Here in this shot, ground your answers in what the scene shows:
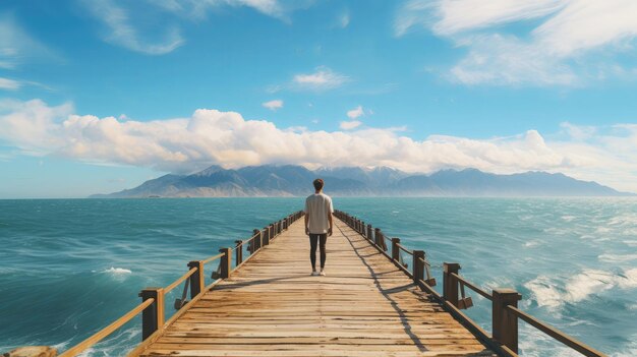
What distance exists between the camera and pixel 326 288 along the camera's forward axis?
346 inches

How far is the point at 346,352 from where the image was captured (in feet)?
16.8

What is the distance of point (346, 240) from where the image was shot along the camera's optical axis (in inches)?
759

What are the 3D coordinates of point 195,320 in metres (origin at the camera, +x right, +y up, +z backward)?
(-2.11, -2.45, -6.40)

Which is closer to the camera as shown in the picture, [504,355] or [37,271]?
[504,355]

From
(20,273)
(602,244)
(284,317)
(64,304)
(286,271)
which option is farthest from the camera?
(602,244)

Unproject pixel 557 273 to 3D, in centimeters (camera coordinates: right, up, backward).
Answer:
(1871, -742, -2914)

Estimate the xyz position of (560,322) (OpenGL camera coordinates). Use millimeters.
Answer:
(12274, -7339, -18875)

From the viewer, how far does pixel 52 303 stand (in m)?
20.8

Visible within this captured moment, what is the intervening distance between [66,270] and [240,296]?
92.3ft

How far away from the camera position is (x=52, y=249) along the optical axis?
4112 cm

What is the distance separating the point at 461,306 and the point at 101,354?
1385 cm

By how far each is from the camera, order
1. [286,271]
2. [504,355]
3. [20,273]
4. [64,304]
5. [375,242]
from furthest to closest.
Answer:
[20,273], [64,304], [375,242], [286,271], [504,355]

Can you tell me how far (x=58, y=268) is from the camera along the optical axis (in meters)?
30.1

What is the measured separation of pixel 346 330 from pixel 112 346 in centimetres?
1341

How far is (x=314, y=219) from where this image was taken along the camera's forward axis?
905 cm

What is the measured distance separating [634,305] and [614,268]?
12.5 meters

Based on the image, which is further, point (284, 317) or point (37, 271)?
point (37, 271)

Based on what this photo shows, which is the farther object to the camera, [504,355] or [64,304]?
[64,304]

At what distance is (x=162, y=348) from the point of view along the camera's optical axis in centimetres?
520

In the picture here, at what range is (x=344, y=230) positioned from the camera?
982 inches

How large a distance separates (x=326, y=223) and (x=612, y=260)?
38805 millimetres

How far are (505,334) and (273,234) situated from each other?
15537 millimetres
